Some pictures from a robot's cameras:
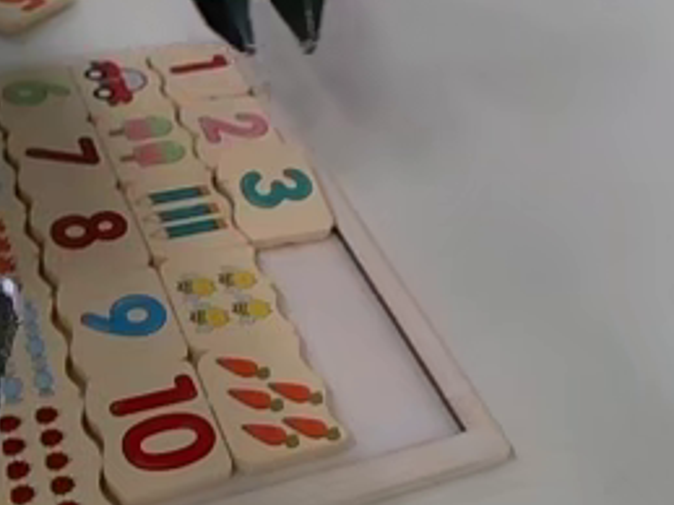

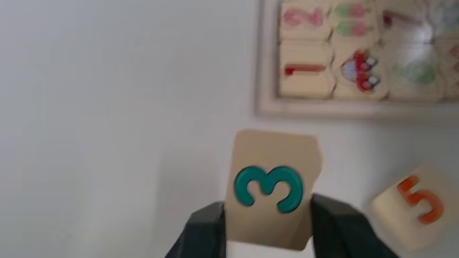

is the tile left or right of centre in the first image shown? Left.
